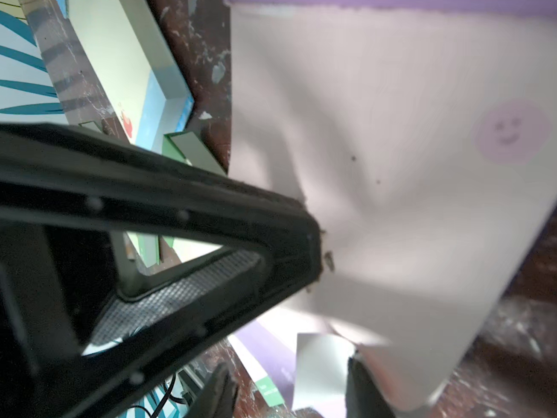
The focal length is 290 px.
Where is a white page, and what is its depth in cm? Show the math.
Position in the image: (383, 87)
Edges: (425, 402), (444, 14)
Size in the image = sqrt((444 - 425)^2 + (402 - 14)^2) = 388 px
Real size: about 9.1 cm
Distance from the camera = focal length * real size / size in the image = 290 * 9.1 / 388 = 6.8 cm
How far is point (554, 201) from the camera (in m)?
0.061
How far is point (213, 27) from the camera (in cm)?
12.5
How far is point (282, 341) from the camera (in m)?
0.115
